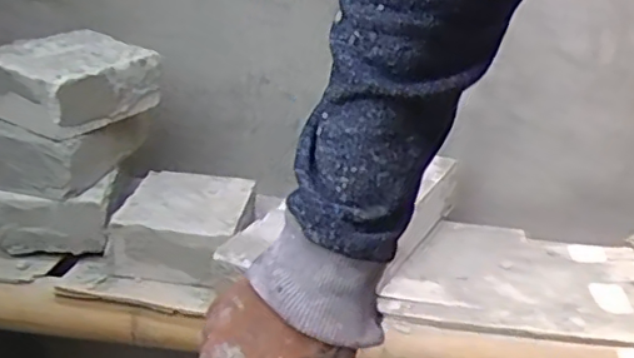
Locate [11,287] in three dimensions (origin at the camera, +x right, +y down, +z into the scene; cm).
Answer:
(-46.6, 16.5, 109.4)

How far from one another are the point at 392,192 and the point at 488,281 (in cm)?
85.4

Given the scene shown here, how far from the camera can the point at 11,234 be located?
1.120 meters

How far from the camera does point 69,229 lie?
1.135 meters

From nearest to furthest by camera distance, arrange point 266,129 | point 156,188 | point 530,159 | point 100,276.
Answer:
point 100,276, point 156,188, point 266,129, point 530,159

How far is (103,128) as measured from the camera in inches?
44.77

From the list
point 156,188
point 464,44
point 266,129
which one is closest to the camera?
point 464,44

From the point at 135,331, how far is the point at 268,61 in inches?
21.57

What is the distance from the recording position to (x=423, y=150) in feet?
1.274

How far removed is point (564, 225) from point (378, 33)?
1.357 meters

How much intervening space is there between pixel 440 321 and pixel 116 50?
67.9cm

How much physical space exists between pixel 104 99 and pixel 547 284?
766 mm

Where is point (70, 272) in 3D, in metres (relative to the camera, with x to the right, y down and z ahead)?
(-0.381, 0.144, 1.110)

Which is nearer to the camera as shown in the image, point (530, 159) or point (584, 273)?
point (584, 273)

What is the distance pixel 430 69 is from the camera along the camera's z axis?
367mm

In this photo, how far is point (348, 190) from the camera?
37.9 centimetres

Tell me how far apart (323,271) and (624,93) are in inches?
49.58

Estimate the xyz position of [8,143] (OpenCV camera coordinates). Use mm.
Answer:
(-468, -54, 1083)

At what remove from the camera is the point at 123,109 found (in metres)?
1.164

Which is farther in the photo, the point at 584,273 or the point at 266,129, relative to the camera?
the point at 266,129

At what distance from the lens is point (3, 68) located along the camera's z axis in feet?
3.510

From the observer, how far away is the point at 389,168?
0.379 metres

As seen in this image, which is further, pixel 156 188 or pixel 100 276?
pixel 156 188
